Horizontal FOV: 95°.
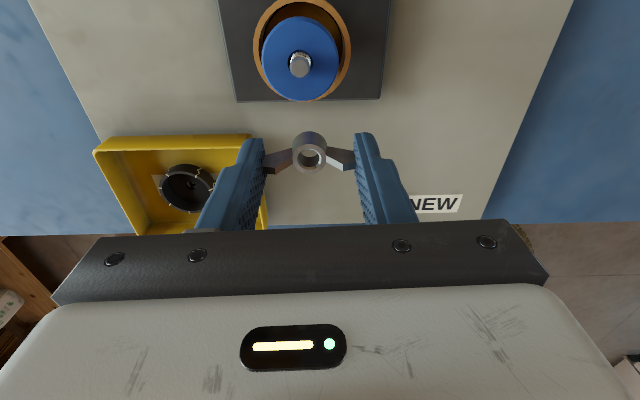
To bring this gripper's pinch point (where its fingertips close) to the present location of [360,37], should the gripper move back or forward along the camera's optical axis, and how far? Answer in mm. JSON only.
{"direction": "forward", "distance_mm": 70}

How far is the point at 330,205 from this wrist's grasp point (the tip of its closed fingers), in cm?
20.0

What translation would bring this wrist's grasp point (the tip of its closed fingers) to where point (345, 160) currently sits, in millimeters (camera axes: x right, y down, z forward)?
(19, 7, -13)

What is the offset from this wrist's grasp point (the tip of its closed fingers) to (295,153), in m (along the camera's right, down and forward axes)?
(-0.007, 0.002, -0.009)

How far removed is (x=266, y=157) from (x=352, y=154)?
4.5 centimetres

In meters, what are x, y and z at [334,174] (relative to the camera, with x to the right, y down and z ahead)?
(0.016, -0.029, 0.331)

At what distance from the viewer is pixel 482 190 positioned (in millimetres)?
348

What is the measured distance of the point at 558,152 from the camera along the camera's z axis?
0.332 meters

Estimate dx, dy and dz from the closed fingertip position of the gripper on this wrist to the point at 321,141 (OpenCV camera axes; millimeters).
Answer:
(7, -5, -5)

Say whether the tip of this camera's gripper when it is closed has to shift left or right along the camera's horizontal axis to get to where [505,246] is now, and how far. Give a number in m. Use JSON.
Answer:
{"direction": "right", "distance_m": 0.050}

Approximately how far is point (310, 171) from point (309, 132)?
21mm

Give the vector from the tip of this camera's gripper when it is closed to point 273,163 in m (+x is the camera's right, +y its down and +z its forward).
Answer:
(-0.018, 0.008, -0.012)

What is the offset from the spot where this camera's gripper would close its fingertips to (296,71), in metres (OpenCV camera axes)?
(-0.006, -0.036, -0.019)

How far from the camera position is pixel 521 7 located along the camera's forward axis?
0.236 metres

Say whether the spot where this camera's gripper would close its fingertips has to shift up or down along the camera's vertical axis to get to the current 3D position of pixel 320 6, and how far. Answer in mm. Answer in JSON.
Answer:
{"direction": "up", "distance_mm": 76}

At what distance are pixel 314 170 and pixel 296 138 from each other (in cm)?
2.0

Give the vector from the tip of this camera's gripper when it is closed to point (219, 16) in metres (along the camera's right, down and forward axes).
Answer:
(-0.070, -0.112, 0.060)

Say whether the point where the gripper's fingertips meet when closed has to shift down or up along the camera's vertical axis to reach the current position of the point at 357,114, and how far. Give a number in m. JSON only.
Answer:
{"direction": "up", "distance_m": 0.057}

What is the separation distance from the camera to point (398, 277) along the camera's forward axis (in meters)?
0.065

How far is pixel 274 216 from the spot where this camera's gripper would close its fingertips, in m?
0.217
